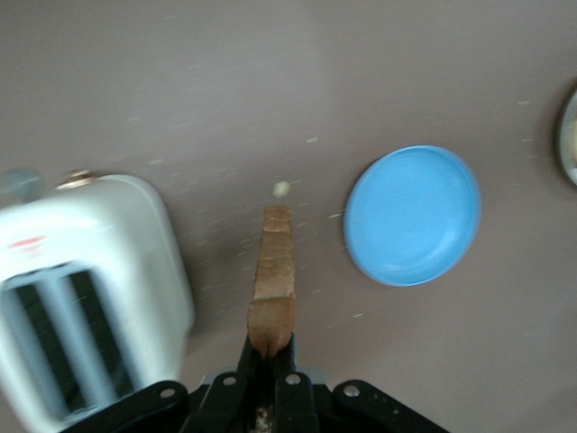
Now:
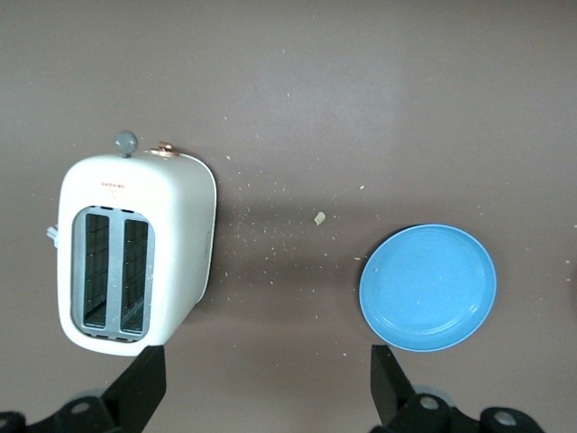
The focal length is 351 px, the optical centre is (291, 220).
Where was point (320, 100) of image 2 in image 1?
[232, 61]
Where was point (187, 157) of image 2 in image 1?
[107, 178]
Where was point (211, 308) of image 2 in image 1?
[204, 329]
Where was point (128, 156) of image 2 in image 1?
[28, 201]
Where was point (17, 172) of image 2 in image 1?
out of view
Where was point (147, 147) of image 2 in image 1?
[55, 185]
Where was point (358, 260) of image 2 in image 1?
[335, 216]
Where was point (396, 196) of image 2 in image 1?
[349, 136]
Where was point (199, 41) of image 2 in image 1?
[63, 37]
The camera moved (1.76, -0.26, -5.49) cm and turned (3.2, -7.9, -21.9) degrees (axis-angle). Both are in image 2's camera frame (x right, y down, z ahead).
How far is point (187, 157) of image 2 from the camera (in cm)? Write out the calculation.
In image 1: (107, 178)
Lens distortion: small
Without the rotation = (107, 178) rotated by (-3.2, 7.9, 21.9) degrees = (188, 147)
Shift in y = 147 - 157 = -10 px
Pixels from centre = 147 - 220 = -73 px
Depth = (focal length * move down - pixels from centre * move ahead) / shift = (351 * (-0.26) - (-73) * (-5.49)) / (-10) = (-91.26 - 400.77) / (-10) = -492.03 / (-10) = 49.2 cm
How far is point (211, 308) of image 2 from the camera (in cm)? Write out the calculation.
In image 1: (204, 329)
Lens distortion: small
Without the rotation = (204, 329) rotated by (-3.2, 7.9, 21.9) degrees = (215, 316)
Shift in y = 316 - 308 = 8 px, too small to triangulate
Estimated depth: about 54.6 cm
